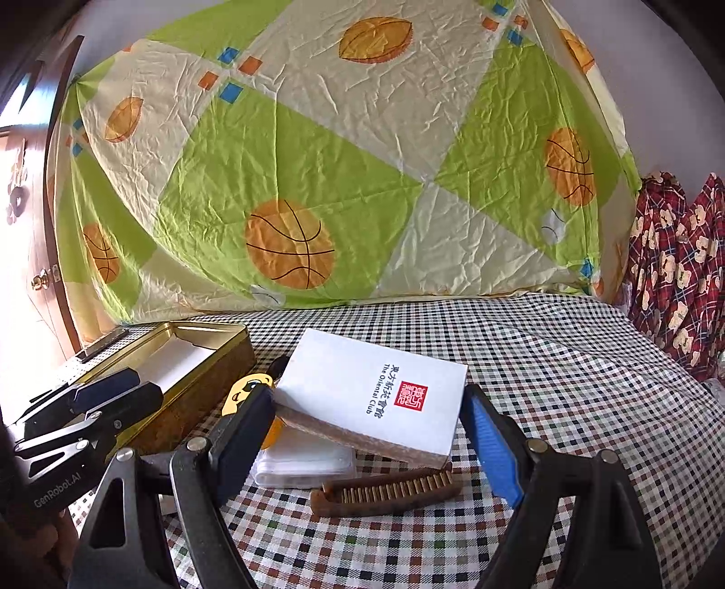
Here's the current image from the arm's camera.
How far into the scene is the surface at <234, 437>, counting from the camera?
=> 75 millimeters.
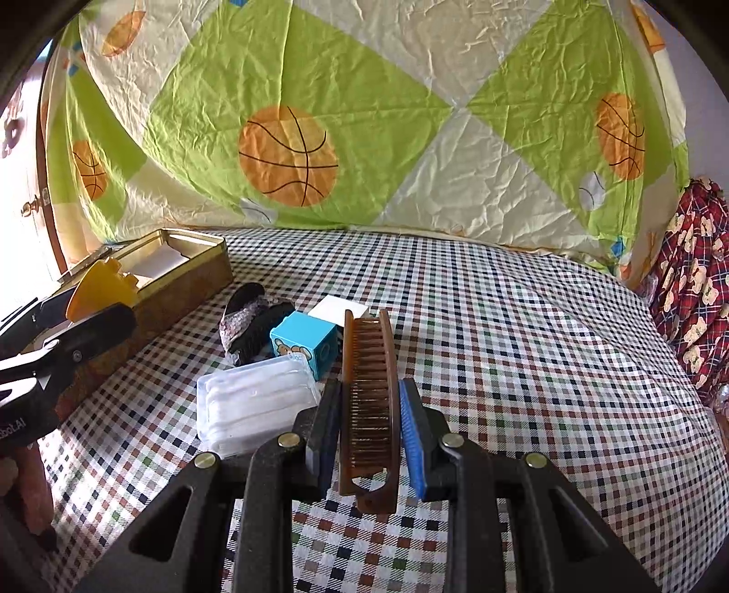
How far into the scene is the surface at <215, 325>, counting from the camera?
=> 239 millimeters.
